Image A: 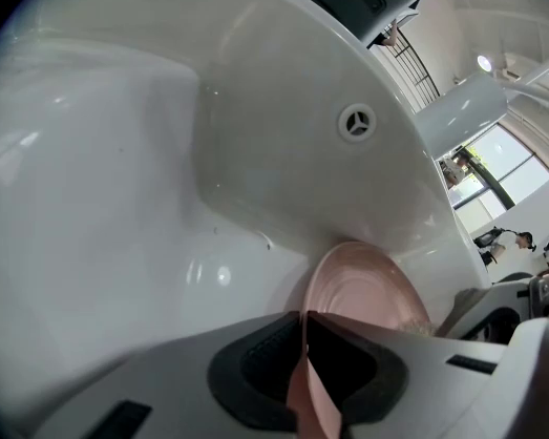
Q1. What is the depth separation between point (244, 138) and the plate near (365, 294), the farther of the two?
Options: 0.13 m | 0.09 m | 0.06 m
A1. 0.06 m

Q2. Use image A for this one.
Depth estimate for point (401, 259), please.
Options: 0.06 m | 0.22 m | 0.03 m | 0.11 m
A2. 0.22 m

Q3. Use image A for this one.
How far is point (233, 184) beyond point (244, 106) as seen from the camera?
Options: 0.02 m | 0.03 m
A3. 0.03 m

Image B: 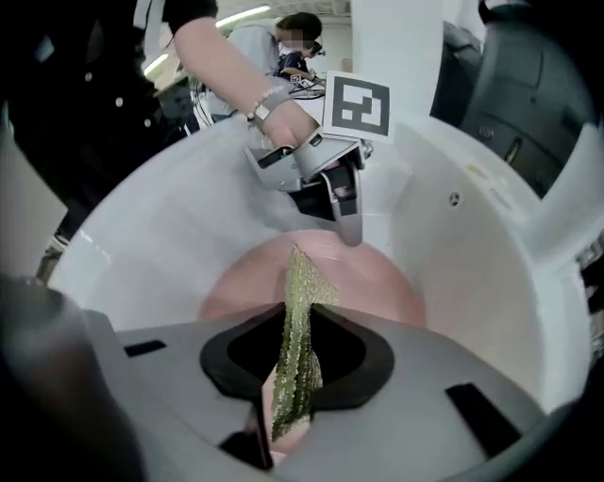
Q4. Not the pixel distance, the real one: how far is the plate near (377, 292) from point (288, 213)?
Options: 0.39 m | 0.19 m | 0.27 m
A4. 0.19 m

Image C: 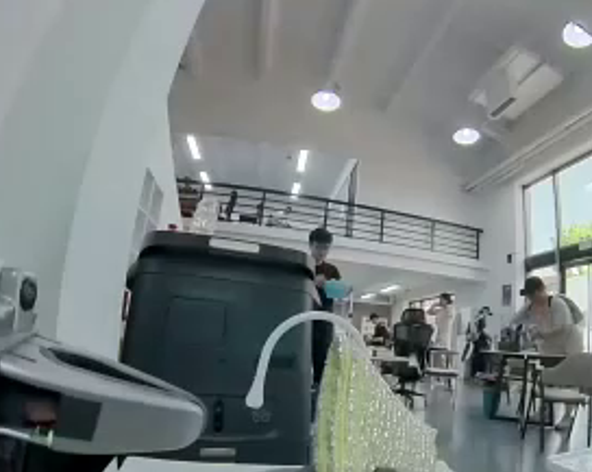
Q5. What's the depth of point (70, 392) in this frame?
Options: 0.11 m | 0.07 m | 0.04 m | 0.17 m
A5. 0.11 m

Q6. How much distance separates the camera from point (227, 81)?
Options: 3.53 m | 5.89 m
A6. 5.89 m

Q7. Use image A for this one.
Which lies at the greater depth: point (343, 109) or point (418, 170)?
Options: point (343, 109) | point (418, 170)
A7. point (418, 170)

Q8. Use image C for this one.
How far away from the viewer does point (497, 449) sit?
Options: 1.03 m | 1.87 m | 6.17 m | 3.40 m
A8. 1.87 m

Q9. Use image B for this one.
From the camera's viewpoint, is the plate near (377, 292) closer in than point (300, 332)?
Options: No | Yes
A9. No

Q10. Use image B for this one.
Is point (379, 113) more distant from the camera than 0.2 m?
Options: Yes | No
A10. No

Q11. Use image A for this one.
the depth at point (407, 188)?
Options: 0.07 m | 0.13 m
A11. 0.13 m

